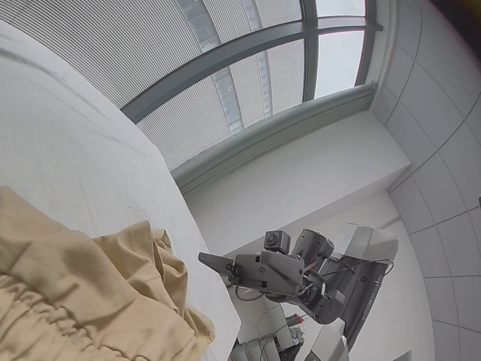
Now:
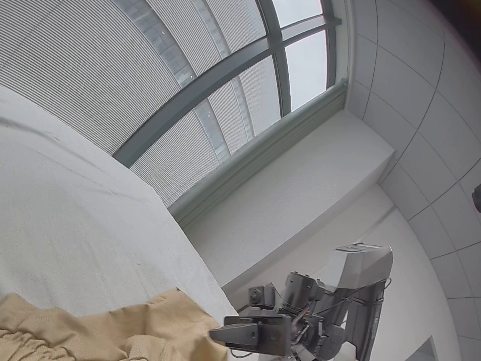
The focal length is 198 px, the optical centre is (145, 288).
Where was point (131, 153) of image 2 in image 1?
[140, 109]
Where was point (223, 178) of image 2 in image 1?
[231, 151]
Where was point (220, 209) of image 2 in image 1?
[223, 182]
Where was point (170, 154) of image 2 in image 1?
[180, 116]
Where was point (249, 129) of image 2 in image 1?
[268, 108]
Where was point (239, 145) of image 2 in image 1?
[254, 121]
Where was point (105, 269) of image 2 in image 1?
[92, 202]
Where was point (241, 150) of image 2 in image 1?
[254, 125]
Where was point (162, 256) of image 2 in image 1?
[156, 208]
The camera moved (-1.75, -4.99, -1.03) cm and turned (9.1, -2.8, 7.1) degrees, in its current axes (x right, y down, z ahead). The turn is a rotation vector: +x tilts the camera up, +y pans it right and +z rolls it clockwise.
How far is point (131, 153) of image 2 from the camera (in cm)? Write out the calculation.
Match in image 1: (140, 109)
Lens distortion: too large to triangulate
Estimated depth ~ 122.5 cm
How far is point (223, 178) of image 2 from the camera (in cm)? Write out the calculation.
Match in image 1: (231, 151)
Lens distortion: too large to triangulate
Estimated depth ~ 166.1 cm
